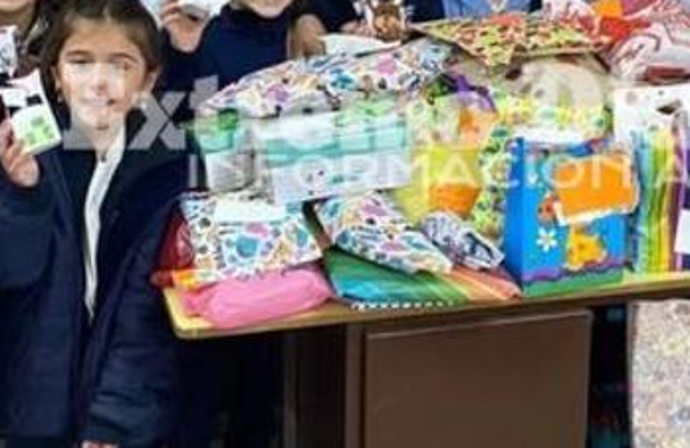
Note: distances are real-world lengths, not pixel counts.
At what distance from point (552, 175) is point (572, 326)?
0.91 ft

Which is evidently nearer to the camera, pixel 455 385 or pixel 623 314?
pixel 455 385

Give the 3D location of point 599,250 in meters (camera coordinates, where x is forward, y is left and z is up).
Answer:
(2.36, -0.40, -0.04)

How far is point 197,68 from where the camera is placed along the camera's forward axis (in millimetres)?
2711

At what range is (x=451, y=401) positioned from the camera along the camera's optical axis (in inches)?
95.5

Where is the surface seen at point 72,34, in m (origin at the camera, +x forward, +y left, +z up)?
(2.40, 0.43, 0.30)

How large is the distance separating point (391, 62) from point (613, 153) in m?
0.39

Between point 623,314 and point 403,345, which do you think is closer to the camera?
point 403,345

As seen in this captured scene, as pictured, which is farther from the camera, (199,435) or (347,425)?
(199,435)

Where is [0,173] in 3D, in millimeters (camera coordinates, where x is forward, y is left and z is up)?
(2335, 520, 78)

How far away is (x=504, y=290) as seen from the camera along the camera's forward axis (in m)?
2.32

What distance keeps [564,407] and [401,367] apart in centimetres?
29

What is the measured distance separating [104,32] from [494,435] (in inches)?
35.2

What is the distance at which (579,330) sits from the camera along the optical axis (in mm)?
2438

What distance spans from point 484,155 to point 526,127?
80 mm

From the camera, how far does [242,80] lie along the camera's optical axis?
2524 millimetres

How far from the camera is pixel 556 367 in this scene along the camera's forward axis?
2450mm

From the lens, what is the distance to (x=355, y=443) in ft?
7.95

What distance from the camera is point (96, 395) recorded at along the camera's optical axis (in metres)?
2.43

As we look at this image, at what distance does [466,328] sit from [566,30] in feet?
1.83

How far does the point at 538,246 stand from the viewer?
2.32 metres
